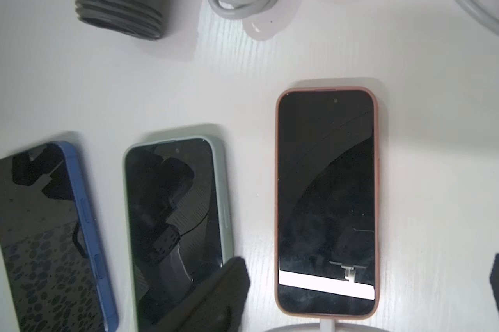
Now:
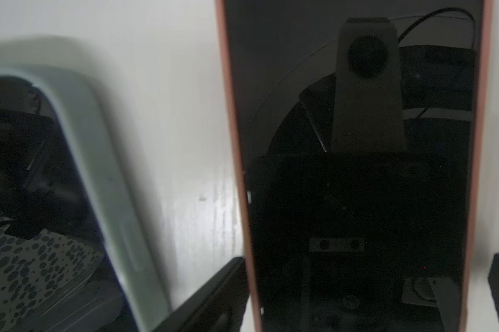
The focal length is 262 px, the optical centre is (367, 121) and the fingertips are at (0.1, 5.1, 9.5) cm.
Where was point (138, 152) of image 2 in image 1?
[234, 172]
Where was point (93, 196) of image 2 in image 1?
[217, 191]
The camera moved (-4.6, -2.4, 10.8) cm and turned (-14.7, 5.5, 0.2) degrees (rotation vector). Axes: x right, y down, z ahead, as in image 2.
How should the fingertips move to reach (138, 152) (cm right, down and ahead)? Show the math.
In image 1: (234, 172)
Lens distortion: small
With the camera's turn undone = (234, 172) rotated by (14.7, -5.5, -0.2) degrees = (203, 106)
Shift in x = 203 − 138 = 65 px
Pixels from centre = 203 − 367 = -164 px
Depth = (focal length × move right − pixels from centre × move ahead) / shift = (262 × (-4.6) − (-164) × 10.8) / 65 = (-1205.2 − (-1771.2)) / 65 = 566 / 65 = 8.7 cm
Right of the camera = (x − centre x) × depth / focal length = (138 − 367) × 8.7 / 262 = -7.6 cm
Down from the camera = (y − centre y) × depth / focal length = (152 − 121) × 8.7 / 262 = 1.0 cm
From the fingertips = (right, down, depth) − fingertips = (-7.6, 1.0, 8.7) − (0.1, 5.1, 9.5) = (-7.7, -4.1, -0.8) cm
Between the fingers? no
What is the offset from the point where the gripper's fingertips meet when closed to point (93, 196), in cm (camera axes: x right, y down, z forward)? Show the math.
In image 1: (217, 191)
Lens distortion: small
With the camera's turn undone = (217, 191) rotated by (14.7, -5.5, -0.2) degrees = (188, 125)
Shift in x = 188 − 93 = 95 px
Pixels from centre = 188 − 367 = -179 px
Depth = (focal length × move right − pixels from centre × move ahead) / shift = (262 × (-4.6) − (-179) × 10.8) / 95 = (-1205.2 − (-1933.2)) / 95 = 728 / 95 = 7.7 cm
Right of the camera = (x − centre x) × depth / focal length = (93 − 367) × 7.7 / 262 = -8.1 cm
Down from the camera = (y − centre y) × depth / focal length = (196 − 121) × 7.7 / 262 = 2.2 cm
From the fingertips = (right, down, depth) − fingertips = (-8.1, 2.2, 7.7) − (0.1, 5.1, 9.5) = (-8.2, -2.9, -1.8) cm
Between the fingers? no
